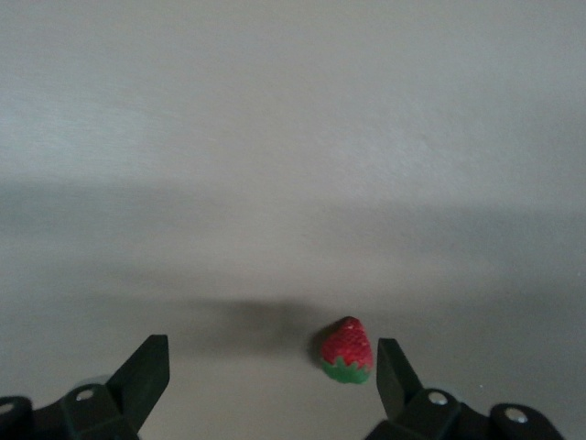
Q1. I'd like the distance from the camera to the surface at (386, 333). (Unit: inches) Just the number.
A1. 9

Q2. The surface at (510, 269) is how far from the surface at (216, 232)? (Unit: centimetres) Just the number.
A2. 19

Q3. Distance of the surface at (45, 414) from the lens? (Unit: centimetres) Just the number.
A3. 10

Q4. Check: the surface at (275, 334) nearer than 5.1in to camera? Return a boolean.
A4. false

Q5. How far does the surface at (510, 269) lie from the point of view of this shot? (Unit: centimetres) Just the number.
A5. 23

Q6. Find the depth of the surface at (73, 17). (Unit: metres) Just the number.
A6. 0.19

